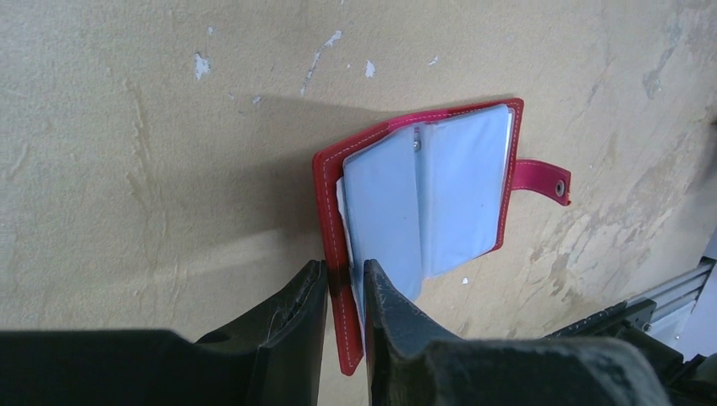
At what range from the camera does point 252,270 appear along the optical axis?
0.554ft

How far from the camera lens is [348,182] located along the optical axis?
0.473 ft

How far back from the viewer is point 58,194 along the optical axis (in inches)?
4.79

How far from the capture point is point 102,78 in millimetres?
117

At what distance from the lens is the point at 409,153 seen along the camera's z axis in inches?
6.95

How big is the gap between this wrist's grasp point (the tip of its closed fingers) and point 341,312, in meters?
0.02

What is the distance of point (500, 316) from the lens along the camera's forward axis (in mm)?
303

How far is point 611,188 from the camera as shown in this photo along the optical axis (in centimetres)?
32.3

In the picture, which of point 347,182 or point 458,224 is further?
point 458,224

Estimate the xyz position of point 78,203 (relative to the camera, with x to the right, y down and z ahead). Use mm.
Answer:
(-100, -1, 125)

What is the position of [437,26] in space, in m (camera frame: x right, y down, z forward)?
(0.035, -0.086, 0.174)

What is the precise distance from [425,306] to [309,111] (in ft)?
0.51

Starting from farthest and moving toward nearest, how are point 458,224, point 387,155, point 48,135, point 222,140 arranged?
1. point 458,224
2. point 387,155
3. point 222,140
4. point 48,135

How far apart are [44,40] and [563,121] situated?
0.28 m

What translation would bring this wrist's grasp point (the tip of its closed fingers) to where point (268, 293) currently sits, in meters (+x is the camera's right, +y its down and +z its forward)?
(-0.039, 0.018, 0.030)

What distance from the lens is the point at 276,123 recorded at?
0.494 ft

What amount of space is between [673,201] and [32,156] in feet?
1.80

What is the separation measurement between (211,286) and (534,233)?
0.24m

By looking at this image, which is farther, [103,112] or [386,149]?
[386,149]

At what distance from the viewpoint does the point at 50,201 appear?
121mm

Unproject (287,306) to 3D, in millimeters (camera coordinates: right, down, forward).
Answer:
(-19, 25, 92)

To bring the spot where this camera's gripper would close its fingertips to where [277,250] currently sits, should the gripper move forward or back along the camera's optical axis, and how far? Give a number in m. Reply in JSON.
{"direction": "forward", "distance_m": 0.024}

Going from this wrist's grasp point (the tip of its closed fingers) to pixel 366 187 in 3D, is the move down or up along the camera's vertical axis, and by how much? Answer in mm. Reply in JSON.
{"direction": "up", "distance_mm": 33}

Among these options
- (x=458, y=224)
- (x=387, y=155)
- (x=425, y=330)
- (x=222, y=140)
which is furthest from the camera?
(x=458, y=224)

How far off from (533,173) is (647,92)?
0.16 m

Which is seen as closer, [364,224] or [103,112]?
[103,112]

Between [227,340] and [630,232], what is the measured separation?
0.44m
